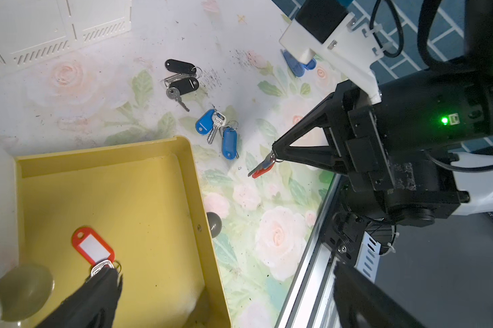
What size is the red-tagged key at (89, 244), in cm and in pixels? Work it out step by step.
True span ~ 4.2 cm
Edge pixels: (75, 230), (104, 259)
Span in the image = sqrt((104 - 75)**2 + (259 - 230)**2) = 41 px
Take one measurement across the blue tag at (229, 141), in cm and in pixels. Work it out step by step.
True span ~ 4.7 cm
Edge pixels: (229, 127), (229, 159)
Span in the image = 159 - 127 = 32 px
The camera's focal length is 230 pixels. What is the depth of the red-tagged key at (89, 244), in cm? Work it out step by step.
Distance = focal length * true span / span in the image = 230 * 4.2 / 41 = 23.6 cm
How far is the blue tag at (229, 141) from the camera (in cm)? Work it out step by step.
Distance = focal length * true span / span in the image = 230 * 4.7 / 32 = 33.8 cm
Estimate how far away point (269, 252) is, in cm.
31.9
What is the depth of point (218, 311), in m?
0.242
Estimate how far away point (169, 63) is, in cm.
34.9
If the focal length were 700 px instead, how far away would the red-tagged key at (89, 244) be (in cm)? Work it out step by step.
Distance = focal length * true span / span in the image = 700 * 4.2 / 41 = 71.7 cm
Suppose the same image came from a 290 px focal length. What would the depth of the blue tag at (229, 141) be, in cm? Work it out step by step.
Distance = focal length * true span / span in the image = 290 * 4.7 / 32 = 42.6 cm
